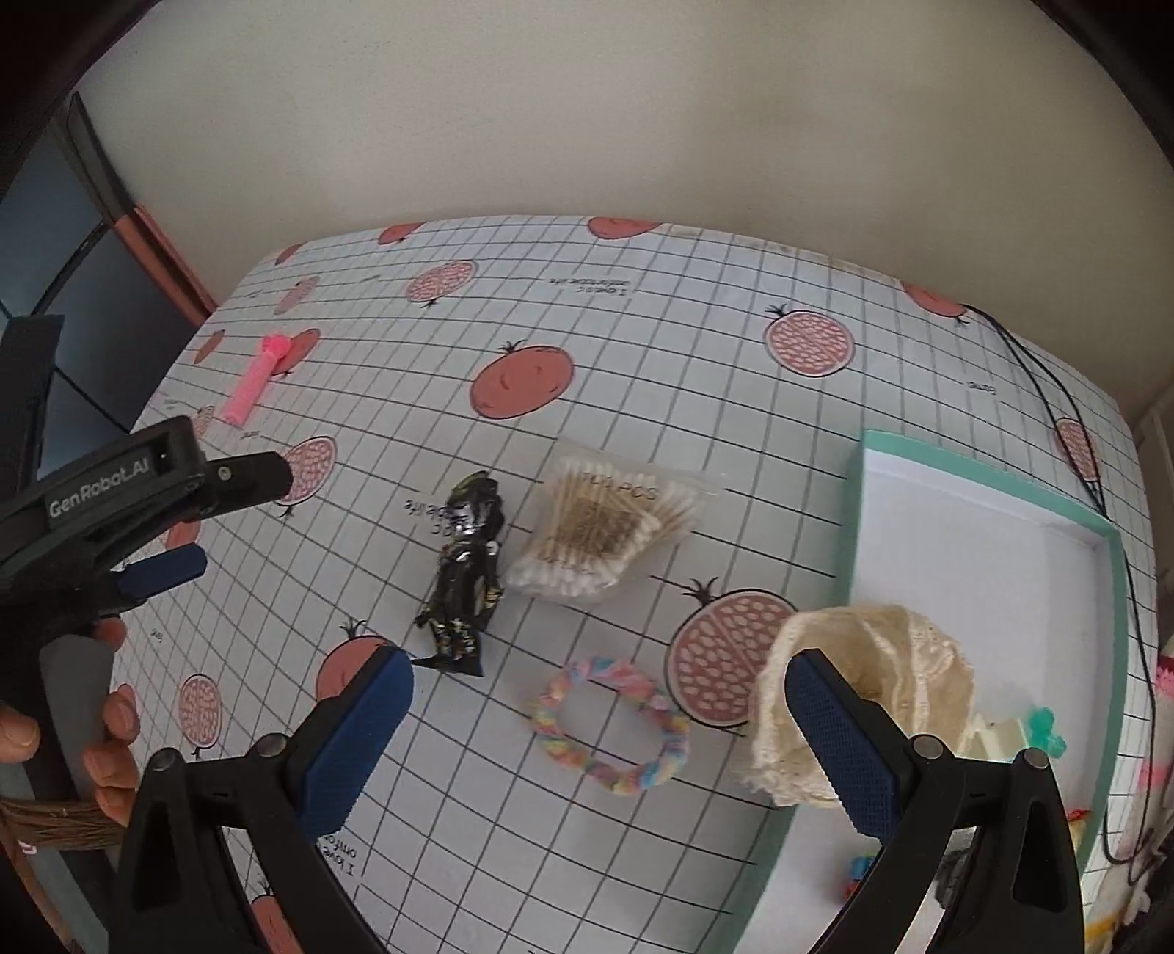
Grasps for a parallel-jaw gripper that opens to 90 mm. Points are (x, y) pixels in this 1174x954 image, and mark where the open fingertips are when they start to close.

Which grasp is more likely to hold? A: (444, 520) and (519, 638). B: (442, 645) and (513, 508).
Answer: A

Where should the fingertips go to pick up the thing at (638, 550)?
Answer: [[577, 454], [645, 598]]

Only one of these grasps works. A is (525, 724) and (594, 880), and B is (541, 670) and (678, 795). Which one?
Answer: B

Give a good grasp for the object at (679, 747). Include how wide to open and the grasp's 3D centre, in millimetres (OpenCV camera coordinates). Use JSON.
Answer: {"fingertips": [[580, 641], [641, 809]], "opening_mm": 84, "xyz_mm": [7, 93, 188]}

